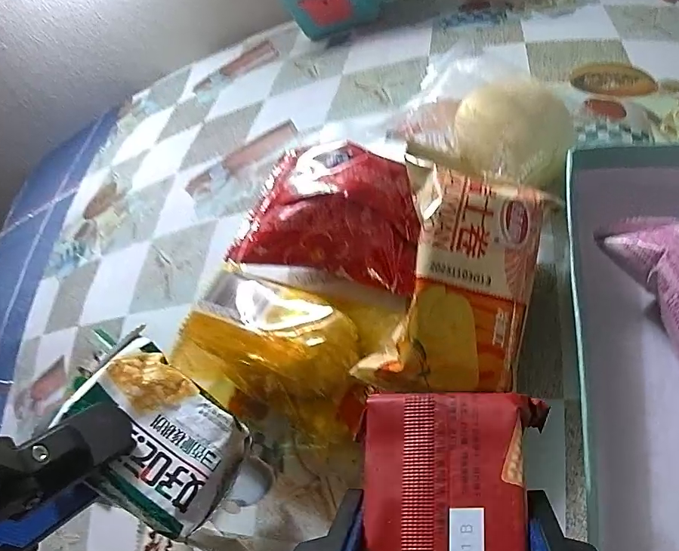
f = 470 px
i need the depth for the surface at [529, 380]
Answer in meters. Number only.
0.166
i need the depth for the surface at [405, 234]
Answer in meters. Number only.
0.207
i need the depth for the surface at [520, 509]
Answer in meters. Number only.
0.090
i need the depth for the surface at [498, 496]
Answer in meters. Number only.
0.093
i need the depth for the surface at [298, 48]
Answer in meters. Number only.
0.398
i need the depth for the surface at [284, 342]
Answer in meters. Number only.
0.178
